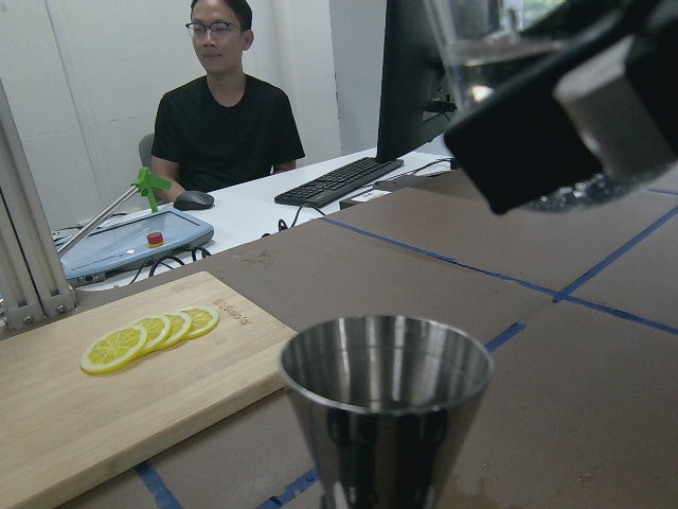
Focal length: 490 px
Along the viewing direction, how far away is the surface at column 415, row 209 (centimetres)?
79.0 centimetres

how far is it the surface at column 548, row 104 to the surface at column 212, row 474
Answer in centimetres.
31.7 centimetres

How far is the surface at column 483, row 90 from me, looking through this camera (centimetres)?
9.7 centimetres

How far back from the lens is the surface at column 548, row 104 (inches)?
3.4 inches

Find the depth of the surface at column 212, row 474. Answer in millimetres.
325 millimetres

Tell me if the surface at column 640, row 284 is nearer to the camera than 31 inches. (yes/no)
yes

